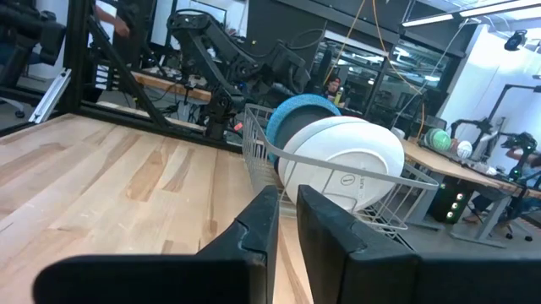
> i need the depth for pixel (61, 187)
389 mm
> Is pixel (415, 236) located more distant from the camera compared to the white plate at (351, 165)? Write 1 for yes and 0 for no.
1
> Give me the depth of the blue plate at (293, 106).
646 mm
